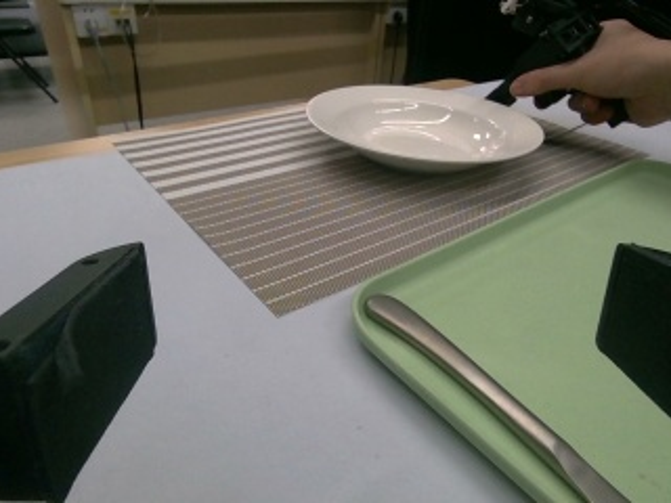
I'd like the distance from the camera to the knife near (481, 395). Use meters.

0.190

Can you see whether the tray near (552, 283) or the plate near (422, 126) is farther from the camera?

plate

If I'm looking through this camera, how far away is point (124, 235) in meters?

0.289

How far does the camera sit from point (53, 273) in meters?

0.253

From where the camera is, is point (277, 82) the more distant one compared to point (47, 19)?

Yes.

What distance separates point (87, 32) from the camera in meters?

1.316

Depth reading at point (573, 304) in meters?

0.255

